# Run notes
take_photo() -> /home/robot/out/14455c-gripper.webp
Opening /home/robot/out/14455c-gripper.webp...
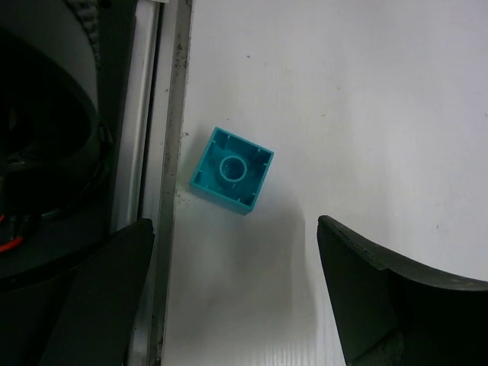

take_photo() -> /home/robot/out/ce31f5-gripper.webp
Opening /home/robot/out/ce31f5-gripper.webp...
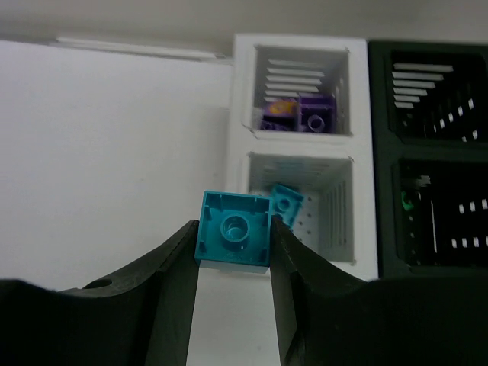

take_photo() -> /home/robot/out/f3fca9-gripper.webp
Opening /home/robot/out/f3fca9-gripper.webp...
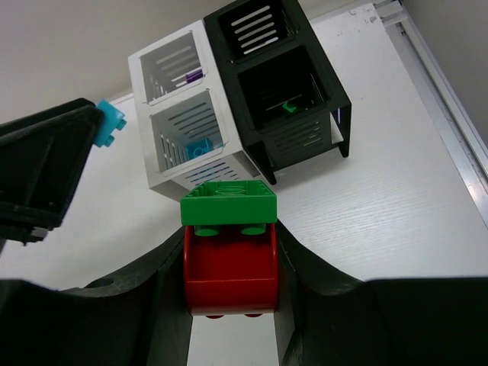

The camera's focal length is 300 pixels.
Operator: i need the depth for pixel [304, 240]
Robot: 37.8 centimeters
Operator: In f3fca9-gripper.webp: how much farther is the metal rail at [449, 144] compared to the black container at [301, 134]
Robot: 5.4 centimeters
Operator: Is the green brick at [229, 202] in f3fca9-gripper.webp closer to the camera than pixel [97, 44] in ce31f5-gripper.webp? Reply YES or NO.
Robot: YES
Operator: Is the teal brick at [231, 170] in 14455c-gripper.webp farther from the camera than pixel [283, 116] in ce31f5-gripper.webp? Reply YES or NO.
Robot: NO
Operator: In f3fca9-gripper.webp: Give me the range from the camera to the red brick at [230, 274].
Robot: 10.4 centimeters
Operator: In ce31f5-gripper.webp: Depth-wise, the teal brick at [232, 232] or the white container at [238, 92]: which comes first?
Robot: the teal brick
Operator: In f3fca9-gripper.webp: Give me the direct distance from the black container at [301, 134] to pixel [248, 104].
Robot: 6.4 centimeters
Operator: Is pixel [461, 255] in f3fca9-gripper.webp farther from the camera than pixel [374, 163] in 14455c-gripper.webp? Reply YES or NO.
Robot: YES
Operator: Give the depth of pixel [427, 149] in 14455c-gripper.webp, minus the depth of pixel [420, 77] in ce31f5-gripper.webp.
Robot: -7.6 centimeters
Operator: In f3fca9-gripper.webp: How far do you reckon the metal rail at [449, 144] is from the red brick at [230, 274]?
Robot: 38.6 centimeters
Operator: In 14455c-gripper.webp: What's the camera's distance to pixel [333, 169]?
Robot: 18.0 centimeters
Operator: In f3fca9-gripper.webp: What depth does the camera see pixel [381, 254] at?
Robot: 34.8 centimeters
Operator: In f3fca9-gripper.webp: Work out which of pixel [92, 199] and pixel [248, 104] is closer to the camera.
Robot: pixel [248, 104]
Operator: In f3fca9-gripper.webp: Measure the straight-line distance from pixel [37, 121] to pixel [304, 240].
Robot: 30.0 centimeters
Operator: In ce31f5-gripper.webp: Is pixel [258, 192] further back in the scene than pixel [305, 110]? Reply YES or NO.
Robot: YES
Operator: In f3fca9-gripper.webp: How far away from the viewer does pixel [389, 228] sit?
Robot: 35.3 centimeters
